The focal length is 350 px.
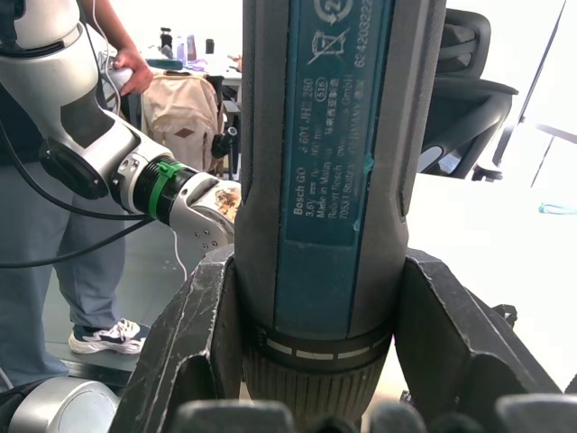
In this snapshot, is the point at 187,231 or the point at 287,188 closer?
the point at 287,188

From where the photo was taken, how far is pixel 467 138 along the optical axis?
0.87 meters

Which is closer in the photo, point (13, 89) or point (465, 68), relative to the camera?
point (13, 89)

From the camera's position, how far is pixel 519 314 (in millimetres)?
343

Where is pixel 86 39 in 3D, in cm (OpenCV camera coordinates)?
(-15.4, -13.1, 26.4)

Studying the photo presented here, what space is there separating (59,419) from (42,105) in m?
0.27

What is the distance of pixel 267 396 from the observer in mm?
85

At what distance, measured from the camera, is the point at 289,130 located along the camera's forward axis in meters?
0.06

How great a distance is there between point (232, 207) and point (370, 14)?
0.752ft

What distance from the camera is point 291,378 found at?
0.257ft

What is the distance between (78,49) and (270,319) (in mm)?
276

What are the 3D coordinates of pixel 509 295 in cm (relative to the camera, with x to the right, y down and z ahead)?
(23.0, 8.6, 37.2)

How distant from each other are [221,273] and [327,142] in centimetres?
3.4

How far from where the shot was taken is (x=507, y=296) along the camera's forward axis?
1.213 ft

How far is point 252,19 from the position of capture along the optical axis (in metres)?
0.06

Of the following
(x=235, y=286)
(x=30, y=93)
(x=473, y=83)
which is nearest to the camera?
(x=235, y=286)

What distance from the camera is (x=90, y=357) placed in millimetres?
1027

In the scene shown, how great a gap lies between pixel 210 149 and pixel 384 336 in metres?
1.32

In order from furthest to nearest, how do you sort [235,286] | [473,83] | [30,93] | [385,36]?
[473,83] > [30,93] > [235,286] > [385,36]

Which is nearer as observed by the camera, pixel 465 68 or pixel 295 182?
pixel 295 182

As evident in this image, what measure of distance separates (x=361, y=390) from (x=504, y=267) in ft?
1.37

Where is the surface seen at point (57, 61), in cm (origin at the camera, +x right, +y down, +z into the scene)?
(-16.5, -10.7, 24.8)

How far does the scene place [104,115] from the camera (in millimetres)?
293
